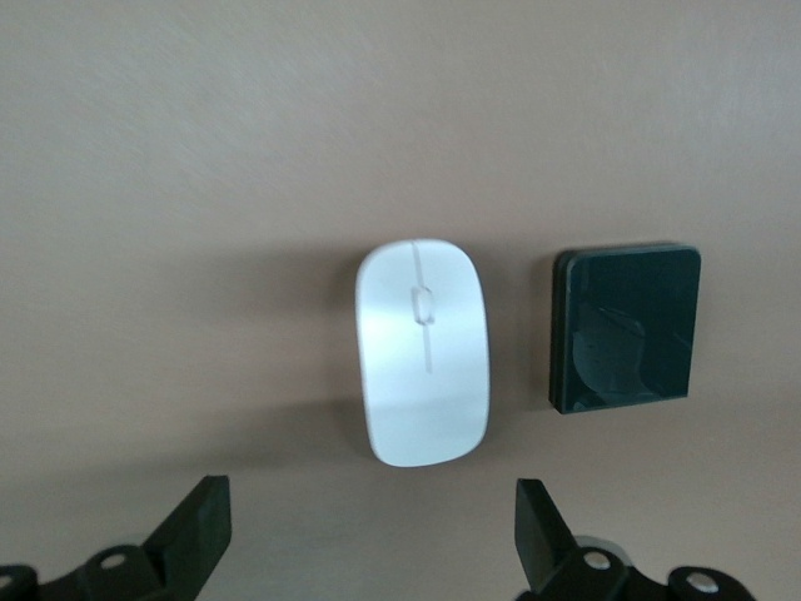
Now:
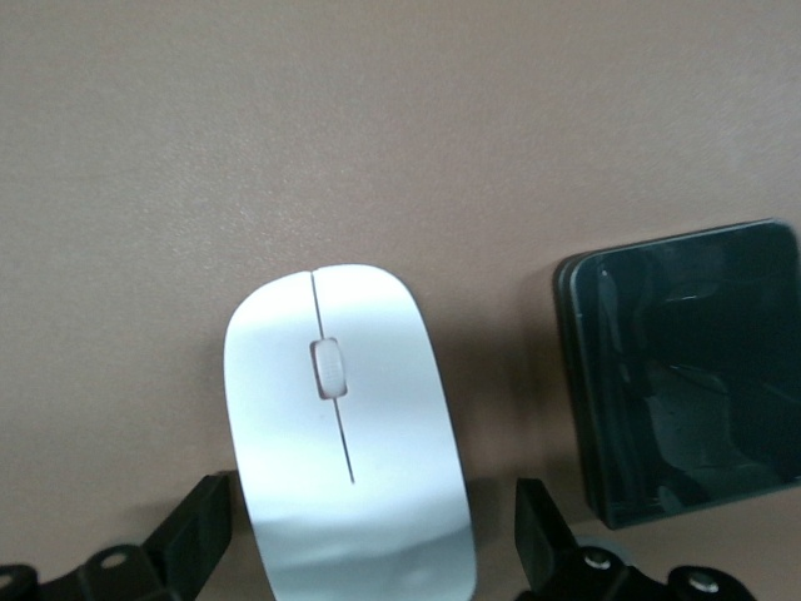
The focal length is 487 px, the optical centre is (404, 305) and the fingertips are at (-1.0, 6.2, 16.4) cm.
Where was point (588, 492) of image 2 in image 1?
[551, 392]
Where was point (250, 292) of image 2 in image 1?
[371, 247]
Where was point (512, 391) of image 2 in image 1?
[517, 327]
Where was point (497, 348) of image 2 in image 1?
[512, 300]
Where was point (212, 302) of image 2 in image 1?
[338, 248]
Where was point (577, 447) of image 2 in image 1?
[550, 365]
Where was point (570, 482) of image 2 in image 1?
[541, 386]
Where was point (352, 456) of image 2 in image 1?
[432, 358]
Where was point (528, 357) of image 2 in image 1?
[530, 308]
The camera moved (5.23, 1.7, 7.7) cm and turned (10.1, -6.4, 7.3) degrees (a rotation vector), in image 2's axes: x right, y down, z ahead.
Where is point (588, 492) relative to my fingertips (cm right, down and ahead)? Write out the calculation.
Match in image 1: (551, 392)
Lens distortion: small
Without the rotation = (551, 392) rotated by (-10.1, 6.4, -7.3) degrees = (638, 465)
Shift in x = 638 - 588 = 50 px
Pixels from centre = 638 - 404 = 234 px
Depth = (focal length * move right - pixels from centre * move ahead) / shift = (487 * 5.23 - 234 * 7.7) / 50 = (2547.01 - 1801.8) / 50 = 745.21 / 50 = 14.9 cm
Right of the camera = (x - centre x) * depth / focal length = (588 - 404) * 14.9 / 487 = 5.6 cm
Down from the camera = (y - centre y) * depth / focal length = (492 - 305) * 14.9 / 487 = 5.7 cm
From the fingertips = (right, down, depth) - fingertips = (5.6, 5.7, 14.9) - (-1.0, 6.2, 16.4) = (6.6, -0.5, -1.5) cm
If I closed now, would that point be between the fingertips? no
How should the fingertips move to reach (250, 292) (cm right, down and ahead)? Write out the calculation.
Match in image 1: (371, 247)
Lens distortion: small
Without the rotation = (371, 247) rotated by (-10.1, 6.4, -7.3) degrees = (424, 334)
Shift in x = 424 - 250 = 174 px
Pixels from centre = 424 - 404 = 20 px
Depth = (focal length * move right - pixels from centre * move ahead) / shift = (487 * 5.23 - 20 * 7.7) / 174 = (2547.01 - 154) / 174 = 2393.01 / 174 = 13.8 cm
Right of the camera = (x - centre x) * depth / focal length = (250 - 404) * 13.8 / 487 = -4.4 cm
Down from the camera = (y - centre y) * depth / focal length = (292 - 305) * 13.8 / 487 = -0.4 cm
From the fingertips = (right, down, depth) - fingertips = (-4.4, -0.4, 13.8) - (-1.0, 6.2, 16.4) = (-3.4, -6.6, -2.6) cm
If I closed now, would that point be between the fingertips? no
